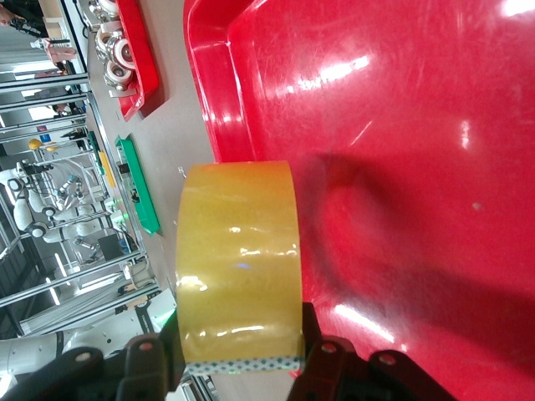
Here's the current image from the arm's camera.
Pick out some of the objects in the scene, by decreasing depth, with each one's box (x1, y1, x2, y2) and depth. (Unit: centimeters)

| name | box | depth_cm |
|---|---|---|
| green plastic tray | [115, 138, 160, 236] | 100.4 |
| silver metal part | [109, 88, 137, 98] | 63.2 |
| red plastic tray | [116, 0, 159, 121] | 47.3 |
| red plastic tray | [184, 0, 535, 400] | 14.6 |

